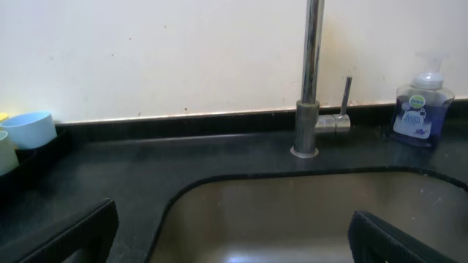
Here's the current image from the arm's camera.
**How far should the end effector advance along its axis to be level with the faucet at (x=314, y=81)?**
Approx. 11.7 in.

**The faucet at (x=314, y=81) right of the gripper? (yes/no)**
Yes.

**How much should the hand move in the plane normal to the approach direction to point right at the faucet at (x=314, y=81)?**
Right by 4.8 in, down by 1.2 in.

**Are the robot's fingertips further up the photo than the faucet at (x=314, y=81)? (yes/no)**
No.

